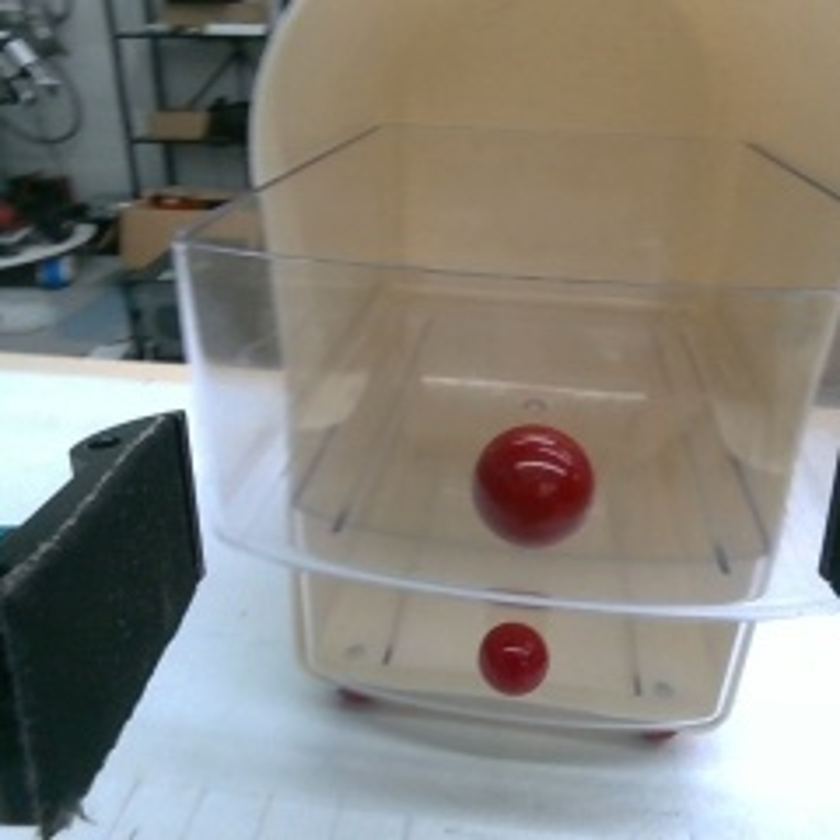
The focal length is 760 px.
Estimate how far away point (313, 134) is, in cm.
20.2
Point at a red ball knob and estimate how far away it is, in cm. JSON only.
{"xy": [516, 652], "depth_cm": 18.4}
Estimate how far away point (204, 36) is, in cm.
286.9
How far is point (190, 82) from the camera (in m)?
3.10
